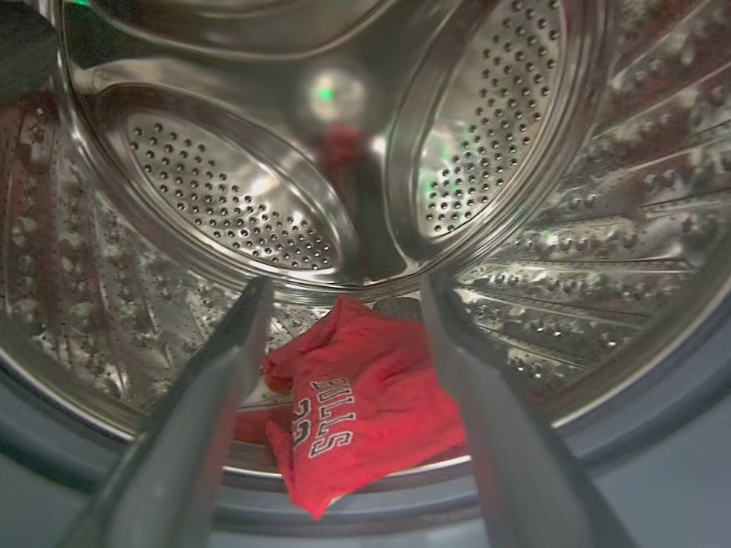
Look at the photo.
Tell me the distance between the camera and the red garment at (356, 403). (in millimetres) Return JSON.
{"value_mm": 250}
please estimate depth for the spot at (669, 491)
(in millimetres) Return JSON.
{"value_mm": 167}
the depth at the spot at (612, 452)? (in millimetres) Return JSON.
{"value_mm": 196}
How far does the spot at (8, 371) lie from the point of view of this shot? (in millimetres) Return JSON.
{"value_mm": 138}
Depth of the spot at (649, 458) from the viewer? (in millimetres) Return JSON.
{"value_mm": 181}
